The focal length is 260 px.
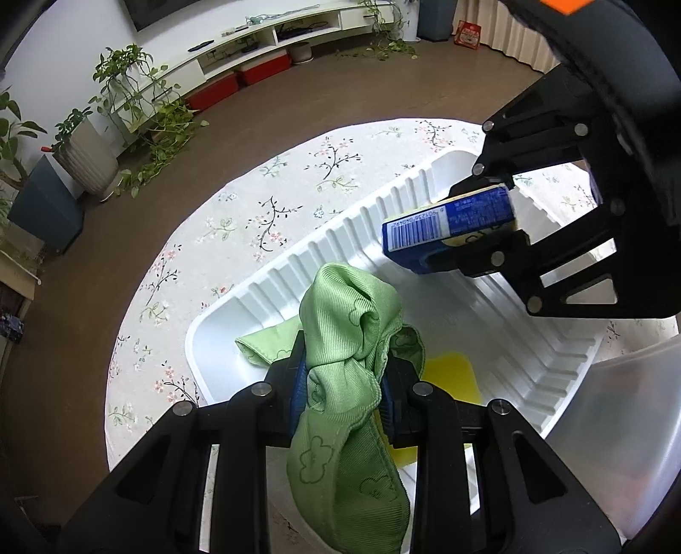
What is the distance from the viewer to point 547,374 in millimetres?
130

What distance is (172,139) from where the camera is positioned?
3.448ft

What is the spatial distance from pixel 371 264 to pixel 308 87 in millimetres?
1440

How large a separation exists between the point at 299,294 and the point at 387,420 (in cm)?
12.0

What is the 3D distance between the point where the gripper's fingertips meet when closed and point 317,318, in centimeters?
4.3

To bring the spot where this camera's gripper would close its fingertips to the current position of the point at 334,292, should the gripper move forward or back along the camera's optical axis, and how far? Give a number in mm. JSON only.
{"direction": "back", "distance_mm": 40}

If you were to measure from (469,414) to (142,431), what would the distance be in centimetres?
23.2

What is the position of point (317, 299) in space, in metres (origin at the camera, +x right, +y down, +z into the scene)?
(-0.007, 0.010, 0.093)

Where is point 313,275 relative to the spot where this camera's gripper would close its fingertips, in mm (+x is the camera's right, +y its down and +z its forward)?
(-17, -33, 47)

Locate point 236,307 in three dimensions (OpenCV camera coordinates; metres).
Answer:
(-0.065, 0.022, 0.158)

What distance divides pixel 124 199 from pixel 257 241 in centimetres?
136.7

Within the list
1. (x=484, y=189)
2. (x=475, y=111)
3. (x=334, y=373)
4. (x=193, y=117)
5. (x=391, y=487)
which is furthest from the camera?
(x=193, y=117)

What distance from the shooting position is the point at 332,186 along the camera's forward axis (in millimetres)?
222

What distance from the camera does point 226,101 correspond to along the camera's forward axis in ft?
4.089

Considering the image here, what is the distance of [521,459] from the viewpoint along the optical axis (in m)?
0.045

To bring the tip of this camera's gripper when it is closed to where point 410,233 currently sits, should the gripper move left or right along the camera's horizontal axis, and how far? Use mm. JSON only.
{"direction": "right", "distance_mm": 38}

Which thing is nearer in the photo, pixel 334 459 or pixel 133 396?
pixel 334 459

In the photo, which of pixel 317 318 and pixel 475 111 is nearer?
pixel 317 318

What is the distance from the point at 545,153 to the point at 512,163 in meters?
0.020

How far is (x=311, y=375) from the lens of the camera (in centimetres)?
8.9

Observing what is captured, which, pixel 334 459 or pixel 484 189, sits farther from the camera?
pixel 484 189

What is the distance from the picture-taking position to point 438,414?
0.065 m

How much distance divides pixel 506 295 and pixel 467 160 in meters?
0.117

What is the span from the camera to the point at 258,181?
0.772 ft

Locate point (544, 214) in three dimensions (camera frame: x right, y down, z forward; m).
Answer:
(0.164, -0.046, 0.158)

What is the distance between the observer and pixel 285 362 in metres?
0.092

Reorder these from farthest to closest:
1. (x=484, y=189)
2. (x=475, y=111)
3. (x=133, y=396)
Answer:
(x=475, y=111) → (x=133, y=396) → (x=484, y=189)
